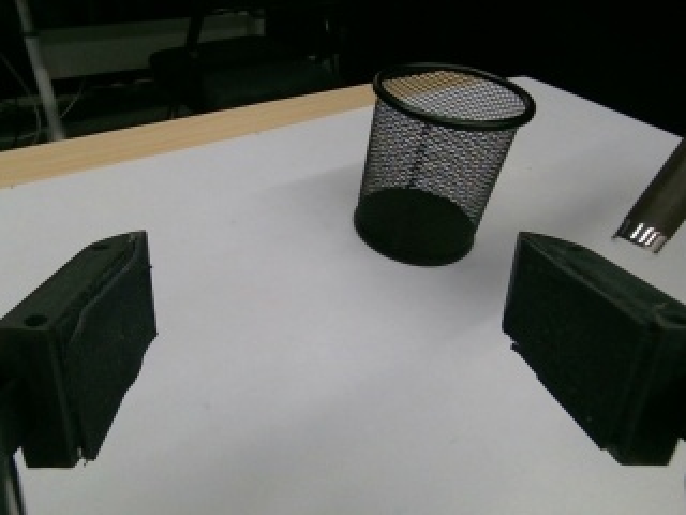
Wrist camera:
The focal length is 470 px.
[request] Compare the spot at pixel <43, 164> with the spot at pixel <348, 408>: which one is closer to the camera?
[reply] It looks like the spot at pixel <348, 408> is nearer.
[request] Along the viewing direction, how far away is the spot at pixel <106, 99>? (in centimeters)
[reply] The camera is 180.3 cm from the spot at pixel <106, 99>.
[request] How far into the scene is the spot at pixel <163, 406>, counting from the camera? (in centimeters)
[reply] Roughly 20.3 cm.
